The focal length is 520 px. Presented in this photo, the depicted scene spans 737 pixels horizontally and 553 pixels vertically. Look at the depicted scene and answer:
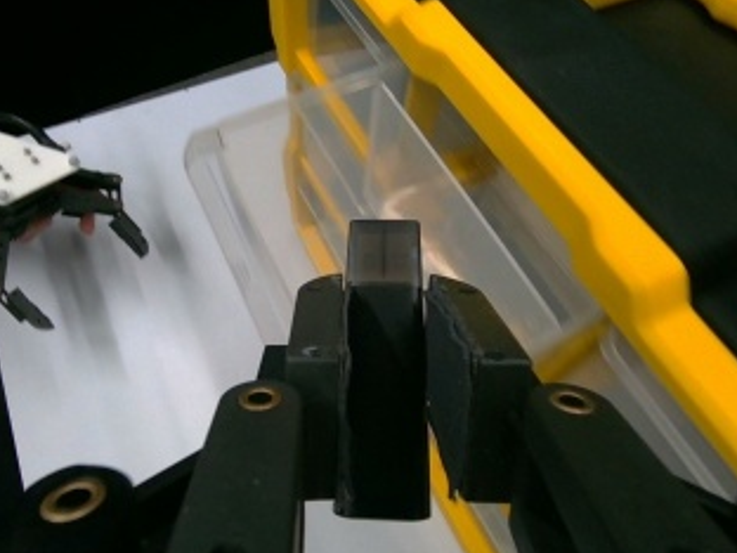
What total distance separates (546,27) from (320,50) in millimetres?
160

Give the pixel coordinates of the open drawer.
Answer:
(308,161)

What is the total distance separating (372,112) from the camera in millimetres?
214

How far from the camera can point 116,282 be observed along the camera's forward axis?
0.47 meters

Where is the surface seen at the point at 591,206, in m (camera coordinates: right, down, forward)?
(0.061, -0.019, 0.146)

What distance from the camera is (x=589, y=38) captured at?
18.2 centimetres

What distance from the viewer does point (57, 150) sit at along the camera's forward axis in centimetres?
34.6

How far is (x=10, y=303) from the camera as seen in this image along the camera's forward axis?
0.36 metres

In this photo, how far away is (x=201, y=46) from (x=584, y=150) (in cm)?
105.0

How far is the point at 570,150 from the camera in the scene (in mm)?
155

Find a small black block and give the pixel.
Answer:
(383, 350)

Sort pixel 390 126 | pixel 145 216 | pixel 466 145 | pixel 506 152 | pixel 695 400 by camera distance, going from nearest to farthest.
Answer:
pixel 695 400
pixel 506 152
pixel 390 126
pixel 466 145
pixel 145 216

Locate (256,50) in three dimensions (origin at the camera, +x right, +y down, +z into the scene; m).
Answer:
(-0.244, -0.490, 1.100)

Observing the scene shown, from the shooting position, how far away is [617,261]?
13.8 cm

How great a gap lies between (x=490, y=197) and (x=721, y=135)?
0.447 ft

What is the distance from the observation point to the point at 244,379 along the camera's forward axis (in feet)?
1.42

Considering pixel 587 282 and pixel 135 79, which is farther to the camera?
pixel 135 79

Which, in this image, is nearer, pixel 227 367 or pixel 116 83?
pixel 227 367

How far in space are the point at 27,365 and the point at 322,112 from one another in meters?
0.38
